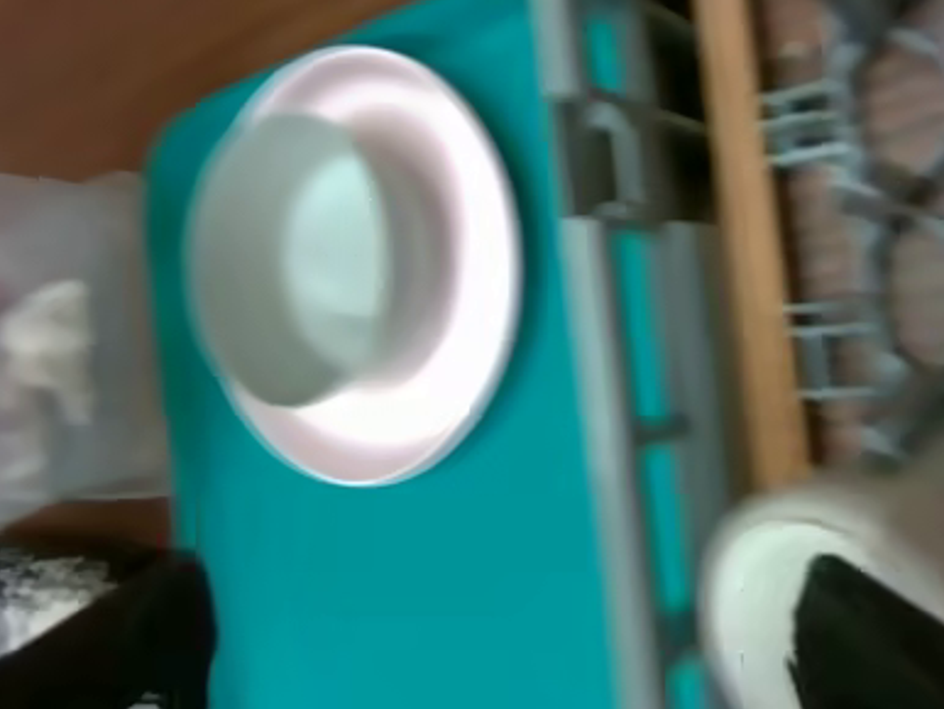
**Question:** Does 14 cm of forward motion undershoot the white bowl at (316, 257), in terms of where the gripper's fingertips end up? Yes or no?
**Answer:** yes

**Question:** to line up with the white plate at (365, 438), should the gripper go left or right?
**Answer:** left

**Question:** Looking at this shot, are the fingertips on the right side of the white bowl at (316, 257)? Yes or no?
**Answer:** yes

**Question:** Looking at the frame, which way is the white bowl at (316, 257) from the white plate at (365, 438), up or down?
**Answer:** up

